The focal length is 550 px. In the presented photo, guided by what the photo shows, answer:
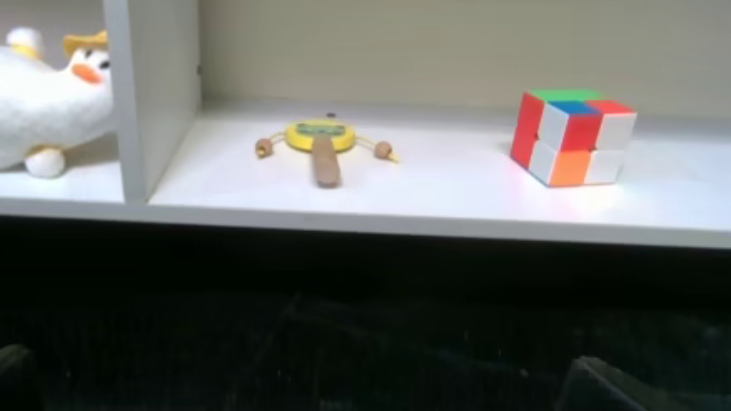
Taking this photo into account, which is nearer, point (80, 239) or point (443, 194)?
point (443, 194)

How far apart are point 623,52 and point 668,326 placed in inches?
9.36

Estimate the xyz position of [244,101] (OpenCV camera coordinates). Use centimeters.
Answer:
(-10.5, -9.1, 46.5)

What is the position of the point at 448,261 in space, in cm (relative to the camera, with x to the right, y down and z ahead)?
(6.2, 4.3, 43.1)

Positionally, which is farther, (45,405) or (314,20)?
(314,20)

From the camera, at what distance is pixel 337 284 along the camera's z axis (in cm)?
39.7

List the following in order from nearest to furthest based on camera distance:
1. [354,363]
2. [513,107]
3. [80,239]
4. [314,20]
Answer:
[354,363] < [80,239] < [314,20] < [513,107]

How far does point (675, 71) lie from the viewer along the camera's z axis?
20.04 inches

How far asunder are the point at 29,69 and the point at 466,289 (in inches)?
12.61

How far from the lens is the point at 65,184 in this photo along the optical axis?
310 mm

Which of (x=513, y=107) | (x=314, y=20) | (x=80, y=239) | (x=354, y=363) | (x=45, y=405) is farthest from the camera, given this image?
(x=513, y=107)

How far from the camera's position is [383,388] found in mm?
320

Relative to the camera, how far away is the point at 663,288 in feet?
1.39

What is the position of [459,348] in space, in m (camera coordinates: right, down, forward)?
(0.058, 0.089, 0.354)

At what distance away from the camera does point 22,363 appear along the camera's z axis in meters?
0.08

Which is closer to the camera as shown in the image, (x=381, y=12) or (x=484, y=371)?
(x=484, y=371)

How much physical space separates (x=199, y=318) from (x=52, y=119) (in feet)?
0.50

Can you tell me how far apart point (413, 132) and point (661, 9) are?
0.784 ft

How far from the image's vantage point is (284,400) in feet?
1.00

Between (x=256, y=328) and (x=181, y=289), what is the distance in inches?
2.62

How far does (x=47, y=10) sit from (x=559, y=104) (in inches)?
15.26

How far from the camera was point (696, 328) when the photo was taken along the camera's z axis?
389 millimetres

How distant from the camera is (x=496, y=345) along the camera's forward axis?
1.180 ft
